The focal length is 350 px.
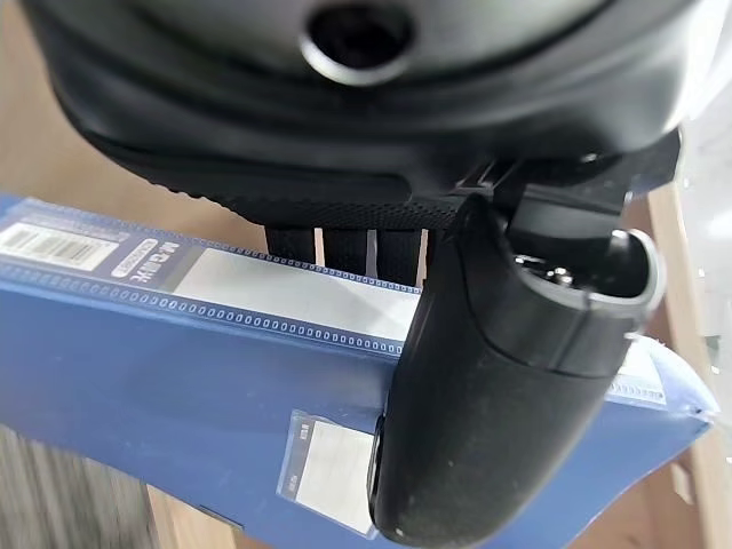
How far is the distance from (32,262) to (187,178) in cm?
8.1

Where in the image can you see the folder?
(184, 379)

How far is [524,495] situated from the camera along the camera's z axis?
6.8cm

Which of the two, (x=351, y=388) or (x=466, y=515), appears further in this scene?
(x=351, y=388)

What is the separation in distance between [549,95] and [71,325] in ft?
0.43

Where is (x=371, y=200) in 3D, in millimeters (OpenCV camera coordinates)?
(-2, -16, 65)

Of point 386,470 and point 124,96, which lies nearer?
point 124,96

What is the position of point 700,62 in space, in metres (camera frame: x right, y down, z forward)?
(0.038, -0.027, 0.040)

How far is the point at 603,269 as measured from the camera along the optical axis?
0.187 ft

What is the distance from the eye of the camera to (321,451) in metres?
0.12

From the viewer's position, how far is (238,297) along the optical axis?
0.10m

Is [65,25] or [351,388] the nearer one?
[65,25]

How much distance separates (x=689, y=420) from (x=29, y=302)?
193 mm

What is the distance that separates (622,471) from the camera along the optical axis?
0.388 ft

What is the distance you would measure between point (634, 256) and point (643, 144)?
0.02m

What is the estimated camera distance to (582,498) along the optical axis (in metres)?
0.13

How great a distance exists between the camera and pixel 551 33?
3.8 cm

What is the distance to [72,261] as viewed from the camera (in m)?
0.10
